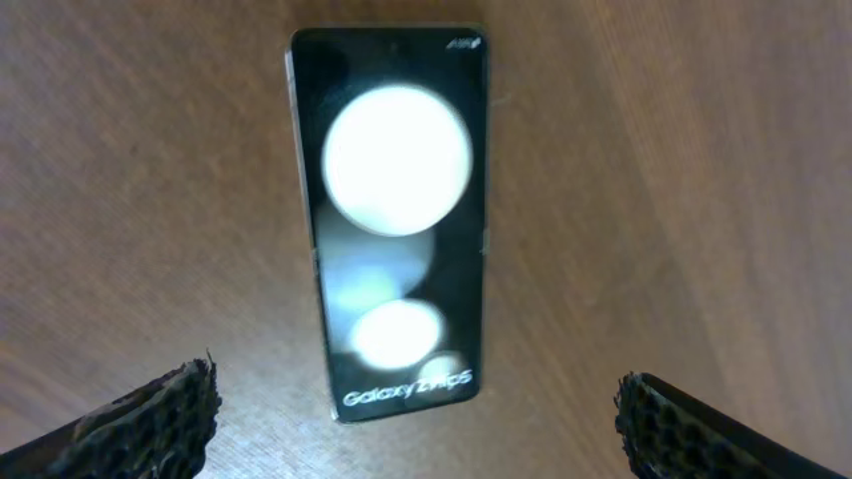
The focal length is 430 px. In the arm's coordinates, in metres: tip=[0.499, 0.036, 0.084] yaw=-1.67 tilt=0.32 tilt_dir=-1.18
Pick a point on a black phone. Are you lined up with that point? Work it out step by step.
Black phone: pixel (389, 84)
Spot straight below the gripper: (365, 262)
Gap right in the image ≈ 0.011 m
Gap up in the image ≈ 0.067 m
Image right, in the arm's axes = (cos(yaw), sin(yaw)) = (cos(-1.67), sin(-1.67)) = (-0.099, -0.995)
Image up, in the arm's axes = (-sin(yaw), cos(yaw)) = (0.995, -0.099)
Move = gap right × image right + gap up × image up = 0.011 × (-0.099, -0.995) + 0.067 × (0.995, -0.099) = (0.066, -0.018) m
Target = tip + move = (0.499, 0.036) + (0.066, -0.018) = (0.565, 0.018) m
Distance to move = √(0.066² + (-0.018)²) = 0.068 m
Lined up (within 0.02 m)? 0.068 ≥ 0.02, so no
